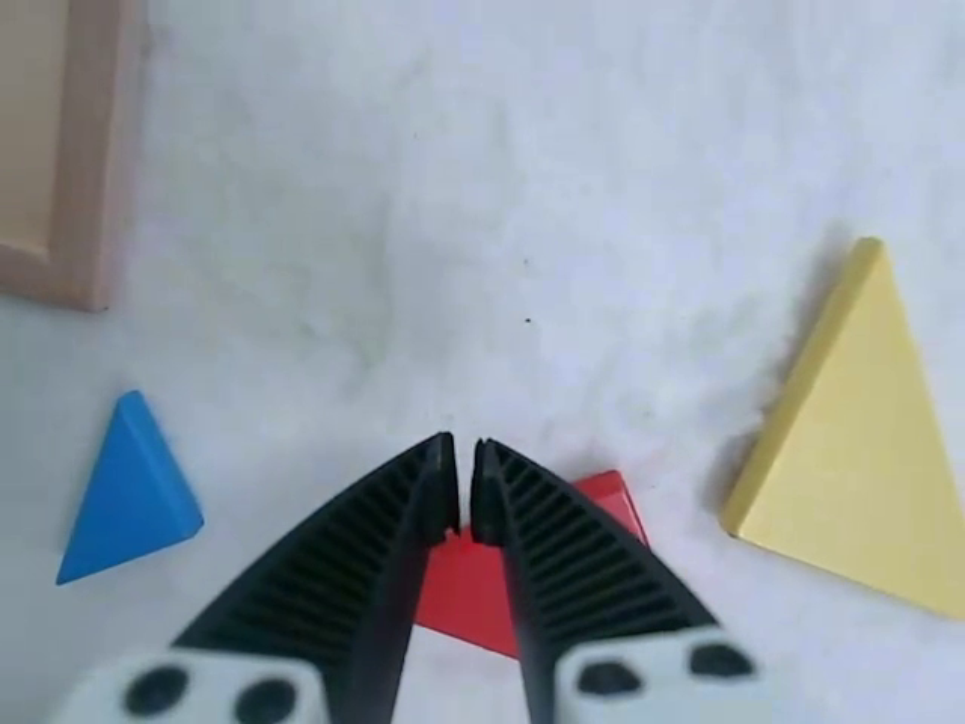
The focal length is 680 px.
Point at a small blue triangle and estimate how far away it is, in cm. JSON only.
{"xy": [139, 509], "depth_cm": 15.2}
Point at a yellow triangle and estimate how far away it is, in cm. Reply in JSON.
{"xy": [846, 486], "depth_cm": 14.6}
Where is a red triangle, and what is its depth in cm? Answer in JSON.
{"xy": [463, 604], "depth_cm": 15.3}
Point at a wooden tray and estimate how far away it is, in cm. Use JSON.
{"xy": [68, 52], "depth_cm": 13.3}
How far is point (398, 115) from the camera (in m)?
0.14
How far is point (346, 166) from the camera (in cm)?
14.0
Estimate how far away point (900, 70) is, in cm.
13.5
